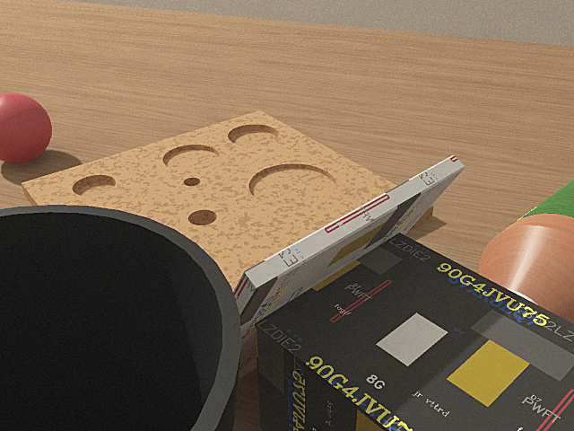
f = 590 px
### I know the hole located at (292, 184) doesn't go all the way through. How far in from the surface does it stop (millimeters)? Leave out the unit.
3

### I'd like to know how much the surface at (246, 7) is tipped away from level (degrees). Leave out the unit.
90

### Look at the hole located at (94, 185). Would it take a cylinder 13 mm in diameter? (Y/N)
Y

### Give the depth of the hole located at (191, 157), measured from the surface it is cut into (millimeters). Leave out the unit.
3

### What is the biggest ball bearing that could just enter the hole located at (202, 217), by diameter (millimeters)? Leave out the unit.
15

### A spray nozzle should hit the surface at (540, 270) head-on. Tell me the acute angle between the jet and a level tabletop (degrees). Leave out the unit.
56

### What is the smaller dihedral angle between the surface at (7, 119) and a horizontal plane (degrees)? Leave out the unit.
53

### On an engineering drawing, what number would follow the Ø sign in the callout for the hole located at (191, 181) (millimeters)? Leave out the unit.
10

